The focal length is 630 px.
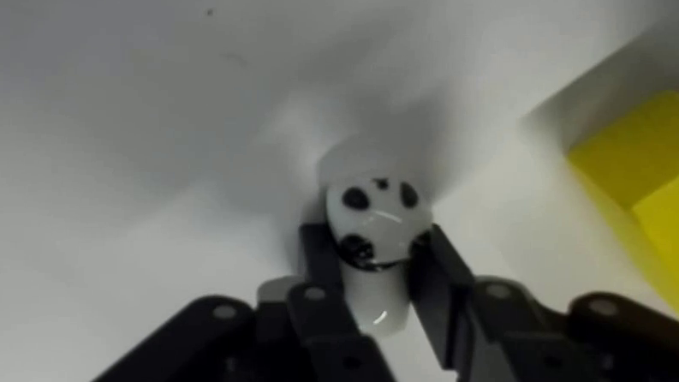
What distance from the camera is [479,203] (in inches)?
7.08

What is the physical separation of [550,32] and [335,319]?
8.9 centimetres

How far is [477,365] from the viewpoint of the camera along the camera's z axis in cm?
12.3

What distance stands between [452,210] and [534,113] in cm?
3.3

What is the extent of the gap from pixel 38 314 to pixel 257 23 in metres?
0.10

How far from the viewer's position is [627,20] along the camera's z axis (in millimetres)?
160

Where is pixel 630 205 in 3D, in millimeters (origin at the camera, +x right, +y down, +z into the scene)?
(67, 3, 156)

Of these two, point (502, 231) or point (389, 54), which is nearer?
point (389, 54)

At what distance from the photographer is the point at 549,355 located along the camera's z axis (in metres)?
0.10

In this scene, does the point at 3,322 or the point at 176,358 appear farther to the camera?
the point at 3,322

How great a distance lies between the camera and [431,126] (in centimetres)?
16.5

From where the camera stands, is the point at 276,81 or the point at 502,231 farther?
the point at 502,231

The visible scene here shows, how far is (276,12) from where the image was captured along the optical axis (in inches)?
5.60

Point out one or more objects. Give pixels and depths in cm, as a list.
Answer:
- panda [381, 214]: 15.7 cm

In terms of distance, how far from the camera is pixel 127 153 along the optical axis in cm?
15.3

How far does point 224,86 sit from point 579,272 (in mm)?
122

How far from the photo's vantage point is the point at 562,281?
7.87 inches

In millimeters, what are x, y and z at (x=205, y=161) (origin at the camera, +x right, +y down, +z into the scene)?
(-34, -8, 158)
